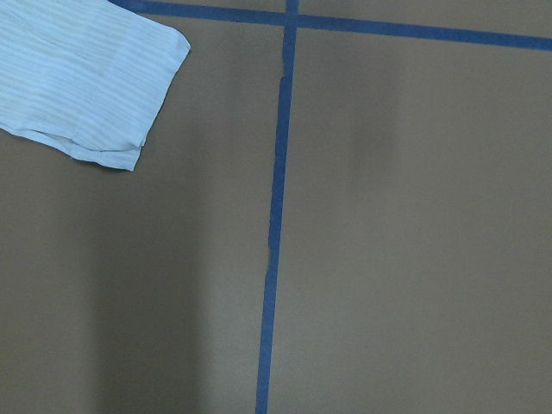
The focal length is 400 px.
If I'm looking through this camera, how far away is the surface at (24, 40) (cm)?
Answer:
~30.8cm
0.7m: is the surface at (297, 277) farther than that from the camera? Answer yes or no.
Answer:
No
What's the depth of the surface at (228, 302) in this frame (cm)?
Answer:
~32.8cm
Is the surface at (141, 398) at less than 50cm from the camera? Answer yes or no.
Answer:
Yes
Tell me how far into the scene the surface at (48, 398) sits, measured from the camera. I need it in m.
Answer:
~0.327m
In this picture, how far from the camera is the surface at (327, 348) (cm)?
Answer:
~33.4cm
